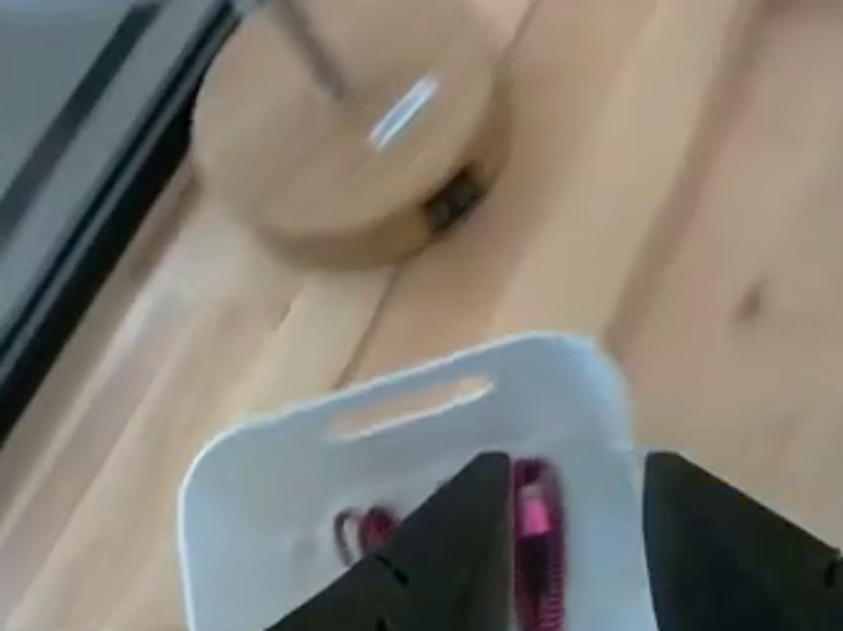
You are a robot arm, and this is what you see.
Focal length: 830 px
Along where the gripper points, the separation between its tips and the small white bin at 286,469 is 14.5 cm.
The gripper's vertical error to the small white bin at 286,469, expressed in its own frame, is 7.8 cm down.
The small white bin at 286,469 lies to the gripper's left.
